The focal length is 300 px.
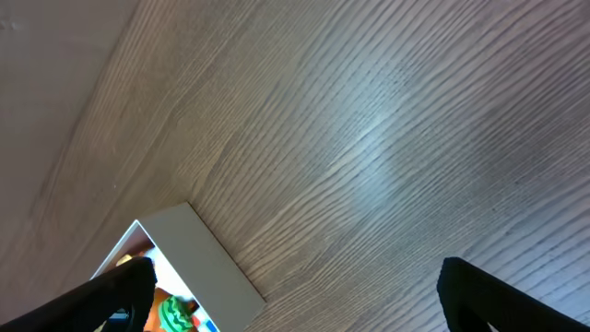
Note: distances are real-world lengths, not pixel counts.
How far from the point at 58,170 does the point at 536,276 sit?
0.760 meters

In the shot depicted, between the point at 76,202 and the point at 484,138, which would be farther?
the point at 76,202

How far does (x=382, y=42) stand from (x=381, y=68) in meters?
0.027

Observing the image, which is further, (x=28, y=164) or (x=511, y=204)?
(x=28, y=164)

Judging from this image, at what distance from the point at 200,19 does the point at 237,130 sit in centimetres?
16.0

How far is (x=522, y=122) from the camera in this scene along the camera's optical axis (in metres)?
0.282

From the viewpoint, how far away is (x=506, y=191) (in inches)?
11.56

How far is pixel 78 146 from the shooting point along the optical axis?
544 mm

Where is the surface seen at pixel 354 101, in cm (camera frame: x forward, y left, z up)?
(34.0, -7.1, 7.2)

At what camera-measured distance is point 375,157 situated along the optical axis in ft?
1.113

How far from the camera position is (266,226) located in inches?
16.03

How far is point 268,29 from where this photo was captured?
1.214ft

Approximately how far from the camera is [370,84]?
0.332 m

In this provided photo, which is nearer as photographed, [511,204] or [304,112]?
[511,204]

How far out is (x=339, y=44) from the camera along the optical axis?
1.112 ft

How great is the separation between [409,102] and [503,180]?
0.392 feet

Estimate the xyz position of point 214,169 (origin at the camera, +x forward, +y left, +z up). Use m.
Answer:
(0.429, 0.112, -0.006)
